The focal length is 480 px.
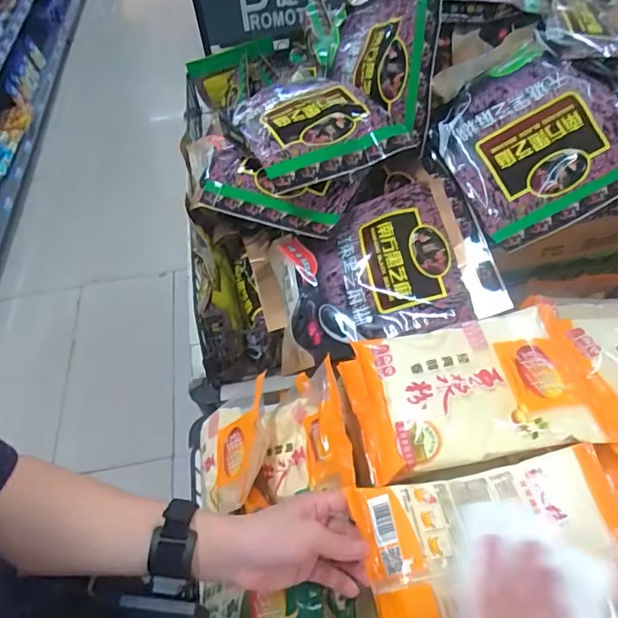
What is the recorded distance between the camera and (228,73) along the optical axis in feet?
4.036

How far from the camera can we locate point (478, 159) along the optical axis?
63.6 centimetres

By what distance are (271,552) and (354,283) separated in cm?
37.2

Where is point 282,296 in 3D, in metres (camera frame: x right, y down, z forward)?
(-0.042, -0.020, 0.752)

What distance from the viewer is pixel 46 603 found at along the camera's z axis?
1.384ft

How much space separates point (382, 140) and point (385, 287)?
8.33 inches

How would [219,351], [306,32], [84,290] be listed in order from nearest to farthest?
[219,351] → [306,32] → [84,290]

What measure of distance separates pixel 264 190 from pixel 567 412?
1.635ft

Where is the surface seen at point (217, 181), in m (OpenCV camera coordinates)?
(-0.145, -0.202, 0.749)

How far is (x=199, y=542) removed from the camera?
402 millimetres

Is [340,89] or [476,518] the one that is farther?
[340,89]

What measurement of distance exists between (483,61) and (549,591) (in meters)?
0.662

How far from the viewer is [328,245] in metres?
0.717

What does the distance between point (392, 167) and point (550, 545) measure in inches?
21.86

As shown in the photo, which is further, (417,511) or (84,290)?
(84,290)

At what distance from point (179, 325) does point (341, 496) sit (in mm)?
1670

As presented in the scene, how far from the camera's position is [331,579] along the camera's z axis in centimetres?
42.9

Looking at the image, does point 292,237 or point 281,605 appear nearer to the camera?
point 281,605

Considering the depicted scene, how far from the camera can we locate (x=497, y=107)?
64.4cm

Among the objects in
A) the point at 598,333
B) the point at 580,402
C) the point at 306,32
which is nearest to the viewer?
the point at 580,402

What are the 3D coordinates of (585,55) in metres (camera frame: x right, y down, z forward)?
(0.415, -0.381, 0.705)

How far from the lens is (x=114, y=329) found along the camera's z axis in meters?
2.094

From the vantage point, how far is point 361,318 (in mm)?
656
